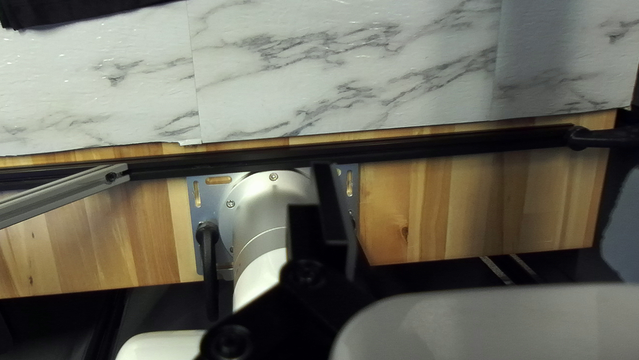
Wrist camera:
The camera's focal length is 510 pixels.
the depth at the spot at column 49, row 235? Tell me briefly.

Its depth is about 21.2 inches.

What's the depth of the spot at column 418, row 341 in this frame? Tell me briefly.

2.9 inches, roughly.

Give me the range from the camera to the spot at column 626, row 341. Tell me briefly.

Roughly 3.0 inches.

